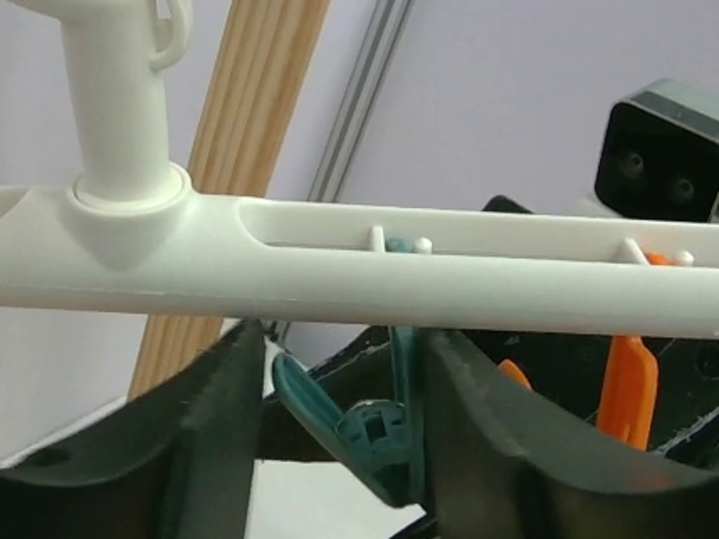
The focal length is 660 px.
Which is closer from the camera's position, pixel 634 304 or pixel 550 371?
pixel 634 304

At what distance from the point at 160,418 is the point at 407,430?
58 millimetres

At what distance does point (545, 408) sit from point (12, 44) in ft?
1.413

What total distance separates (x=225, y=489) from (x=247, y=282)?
0.036 meters

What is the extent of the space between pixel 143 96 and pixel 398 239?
0.055 meters

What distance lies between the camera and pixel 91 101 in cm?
10.2

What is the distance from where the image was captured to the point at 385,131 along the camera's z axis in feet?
2.668

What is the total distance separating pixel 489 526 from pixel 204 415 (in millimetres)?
42

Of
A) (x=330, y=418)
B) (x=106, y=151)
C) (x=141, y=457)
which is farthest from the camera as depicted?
(x=330, y=418)

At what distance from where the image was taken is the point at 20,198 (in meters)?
0.116

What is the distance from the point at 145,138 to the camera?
109mm

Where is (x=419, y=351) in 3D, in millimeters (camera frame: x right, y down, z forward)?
(12, 16, 131)

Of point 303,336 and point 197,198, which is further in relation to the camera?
point 303,336

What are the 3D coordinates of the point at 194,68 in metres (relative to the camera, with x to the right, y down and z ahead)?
(-0.144, -0.175, 0.558)

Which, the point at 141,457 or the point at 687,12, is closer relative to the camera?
the point at 141,457

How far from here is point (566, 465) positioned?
70 mm

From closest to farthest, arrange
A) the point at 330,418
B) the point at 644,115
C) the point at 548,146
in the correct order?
the point at 330,418, the point at 644,115, the point at 548,146

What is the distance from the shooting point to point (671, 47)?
642mm

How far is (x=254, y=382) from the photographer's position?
0.124 meters

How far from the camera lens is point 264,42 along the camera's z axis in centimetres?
32.8

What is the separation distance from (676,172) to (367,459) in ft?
0.457

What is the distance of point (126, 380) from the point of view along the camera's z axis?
0.727 meters

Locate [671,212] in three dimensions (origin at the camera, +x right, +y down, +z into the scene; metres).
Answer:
(0.101, -0.019, 0.215)
